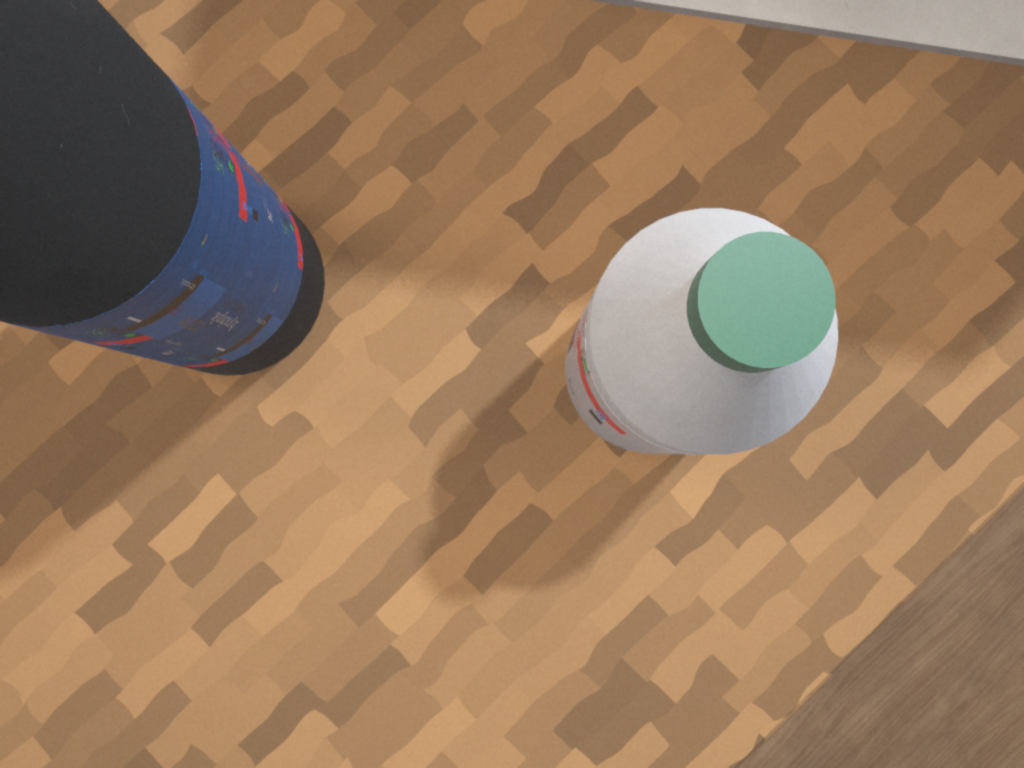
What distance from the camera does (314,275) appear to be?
357mm

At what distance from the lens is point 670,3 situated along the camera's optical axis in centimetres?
37.9

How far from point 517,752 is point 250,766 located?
4.13 inches

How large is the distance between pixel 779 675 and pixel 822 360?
0.571 ft

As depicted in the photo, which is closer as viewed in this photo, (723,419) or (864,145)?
(723,419)

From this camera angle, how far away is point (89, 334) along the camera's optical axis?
9.48 inches

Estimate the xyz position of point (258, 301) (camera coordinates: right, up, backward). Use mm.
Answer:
(-82, 27, -298)

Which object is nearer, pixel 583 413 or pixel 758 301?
pixel 758 301

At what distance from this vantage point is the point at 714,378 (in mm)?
224

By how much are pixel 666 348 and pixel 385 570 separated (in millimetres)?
185

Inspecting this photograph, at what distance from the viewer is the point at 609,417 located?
0.936ft

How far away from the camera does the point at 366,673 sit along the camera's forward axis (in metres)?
0.37

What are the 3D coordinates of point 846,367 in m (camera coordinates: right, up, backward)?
(0.135, 0.007, -0.374)

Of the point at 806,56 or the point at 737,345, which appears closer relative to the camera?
the point at 737,345

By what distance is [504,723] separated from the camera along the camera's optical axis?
364 millimetres

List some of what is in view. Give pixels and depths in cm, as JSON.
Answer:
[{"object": "bottle", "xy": [701, 336], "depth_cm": 20.7}]

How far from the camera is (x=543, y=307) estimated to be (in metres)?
0.38

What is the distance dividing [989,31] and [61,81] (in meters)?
0.36
